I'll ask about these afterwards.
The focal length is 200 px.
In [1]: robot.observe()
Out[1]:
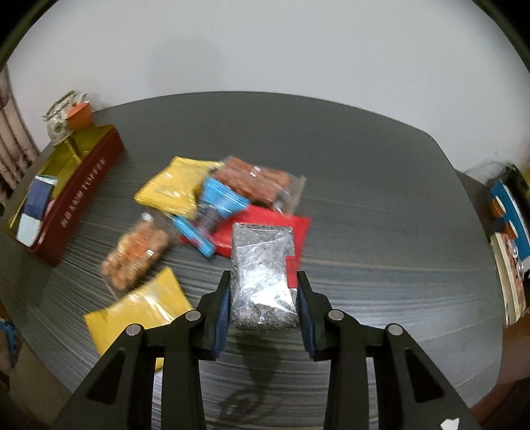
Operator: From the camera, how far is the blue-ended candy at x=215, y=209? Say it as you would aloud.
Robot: sixteen centimetres
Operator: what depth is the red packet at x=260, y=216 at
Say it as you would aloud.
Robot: eighteen centimetres
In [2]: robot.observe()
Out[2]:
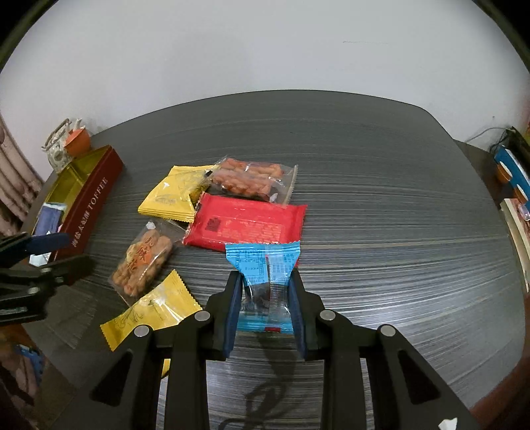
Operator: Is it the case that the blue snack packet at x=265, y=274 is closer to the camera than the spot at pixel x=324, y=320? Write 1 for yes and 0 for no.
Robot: 0
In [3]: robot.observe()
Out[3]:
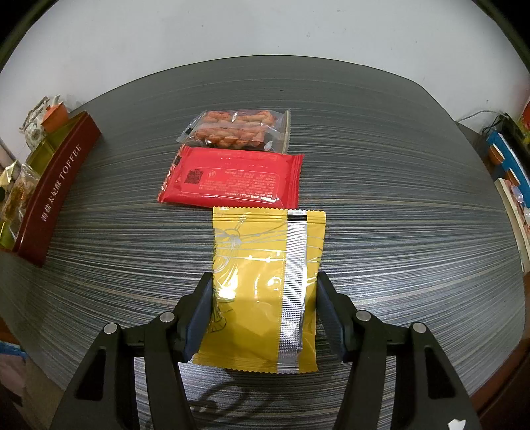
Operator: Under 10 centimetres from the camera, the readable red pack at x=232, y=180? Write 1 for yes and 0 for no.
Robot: 0
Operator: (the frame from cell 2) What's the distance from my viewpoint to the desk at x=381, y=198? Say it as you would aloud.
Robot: twenty-one centimetres
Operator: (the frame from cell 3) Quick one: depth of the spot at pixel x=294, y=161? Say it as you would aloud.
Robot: seventeen centimetres
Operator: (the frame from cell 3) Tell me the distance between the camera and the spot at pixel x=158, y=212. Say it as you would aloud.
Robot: seventeen centimetres
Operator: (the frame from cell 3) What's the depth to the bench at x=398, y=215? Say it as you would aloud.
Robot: seventeen centimetres
